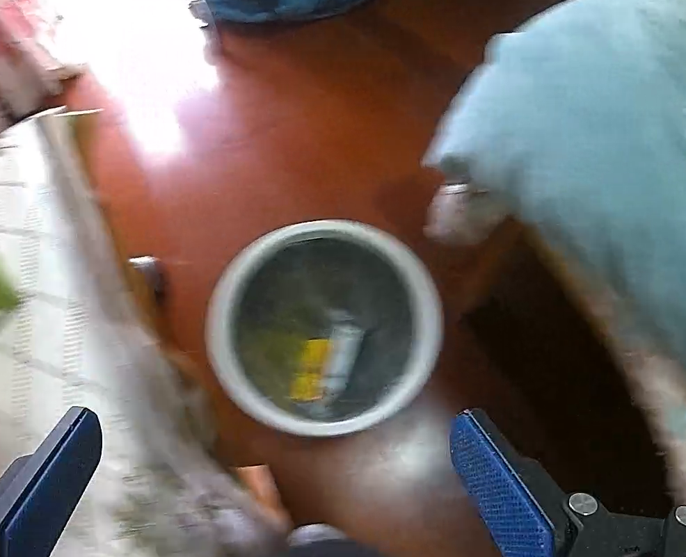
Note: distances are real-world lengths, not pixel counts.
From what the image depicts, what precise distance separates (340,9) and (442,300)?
3.127 ft

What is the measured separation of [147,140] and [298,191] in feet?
1.433

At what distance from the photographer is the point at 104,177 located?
0.918 meters

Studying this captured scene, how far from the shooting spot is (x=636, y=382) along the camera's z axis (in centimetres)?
28.8

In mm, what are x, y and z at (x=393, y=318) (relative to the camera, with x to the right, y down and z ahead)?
(68, 52, 571)

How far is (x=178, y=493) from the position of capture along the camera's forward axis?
0.284 meters

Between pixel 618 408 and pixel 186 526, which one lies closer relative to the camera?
pixel 186 526

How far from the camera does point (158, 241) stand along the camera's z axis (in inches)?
32.86

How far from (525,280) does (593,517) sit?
2.582 ft

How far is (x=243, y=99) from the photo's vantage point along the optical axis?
1007mm

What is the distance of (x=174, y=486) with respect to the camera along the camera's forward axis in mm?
286

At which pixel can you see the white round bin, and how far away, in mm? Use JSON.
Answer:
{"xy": [324, 327], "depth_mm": 698}

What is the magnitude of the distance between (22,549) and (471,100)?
1.294 ft

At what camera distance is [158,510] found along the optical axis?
248mm

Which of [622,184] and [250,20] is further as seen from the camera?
[250,20]

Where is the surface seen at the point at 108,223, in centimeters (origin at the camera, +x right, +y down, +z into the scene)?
(-31.1, -7.6, 51.1)

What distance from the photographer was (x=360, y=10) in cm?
118.0

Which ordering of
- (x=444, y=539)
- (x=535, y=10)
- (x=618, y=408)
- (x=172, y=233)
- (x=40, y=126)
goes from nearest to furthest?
1. (x=40, y=126)
2. (x=444, y=539)
3. (x=618, y=408)
4. (x=172, y=233)
5. (x=535, y=10)
